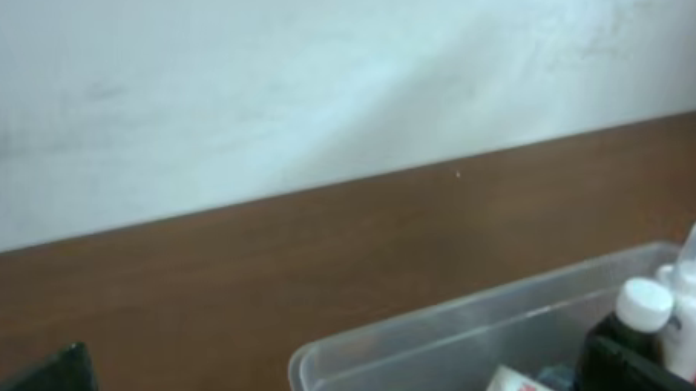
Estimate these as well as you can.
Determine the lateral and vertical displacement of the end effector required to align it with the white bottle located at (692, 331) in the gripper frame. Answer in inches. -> The gripper should go 9.5 inches right and 6.5 inches down.
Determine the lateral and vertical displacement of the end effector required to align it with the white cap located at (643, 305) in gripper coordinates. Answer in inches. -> The sideways and vertical offset from the gripper's axis to the white cap located at (643, 305) is 7.8 inches right and 5.4 inches down.
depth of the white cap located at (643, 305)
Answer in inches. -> 12.7 inches from the camera.
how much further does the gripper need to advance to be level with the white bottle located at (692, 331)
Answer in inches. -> I'd say 7.5 inches.
